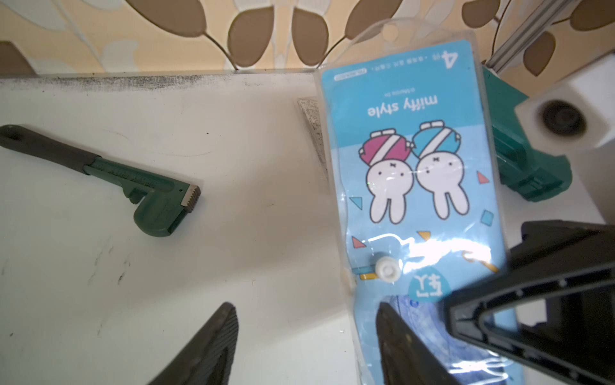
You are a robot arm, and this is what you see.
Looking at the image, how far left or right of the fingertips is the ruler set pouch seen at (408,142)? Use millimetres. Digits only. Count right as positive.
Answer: +54
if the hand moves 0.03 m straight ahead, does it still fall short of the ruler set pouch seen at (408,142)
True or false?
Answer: True
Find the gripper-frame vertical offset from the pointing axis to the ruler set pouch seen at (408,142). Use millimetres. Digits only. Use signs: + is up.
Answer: +59
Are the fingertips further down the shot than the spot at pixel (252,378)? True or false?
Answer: False
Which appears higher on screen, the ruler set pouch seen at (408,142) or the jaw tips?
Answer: The ruler set pouch seen at (408,142)
